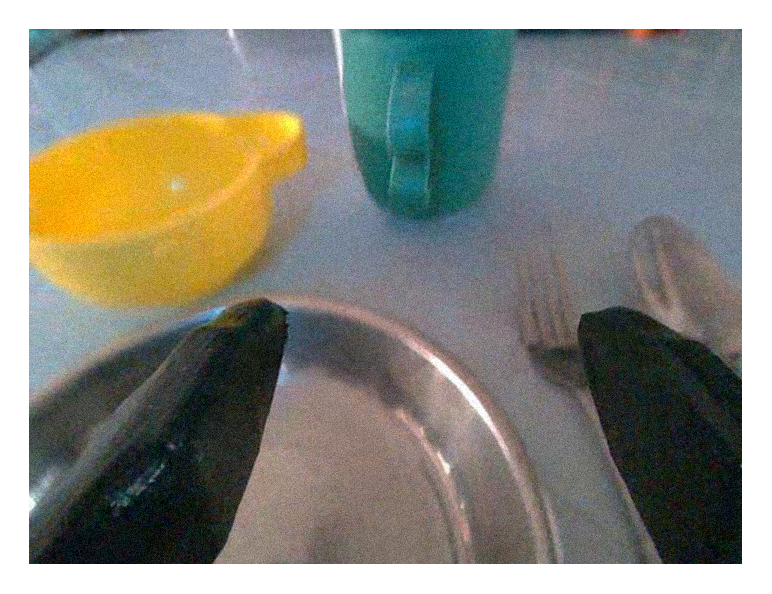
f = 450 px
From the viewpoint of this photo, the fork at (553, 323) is 18.0 cm away.
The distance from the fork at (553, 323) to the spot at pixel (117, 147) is 21.7 cm.
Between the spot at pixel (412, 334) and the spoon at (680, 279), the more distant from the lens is the spoon at (680, 279).
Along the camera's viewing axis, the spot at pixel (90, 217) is 20.9 cm out.
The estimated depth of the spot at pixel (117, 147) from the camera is 21.6 cm.
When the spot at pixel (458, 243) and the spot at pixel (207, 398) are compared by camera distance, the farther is the spot at pixel (458, 243).
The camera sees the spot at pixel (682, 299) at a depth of 17.3 cm.
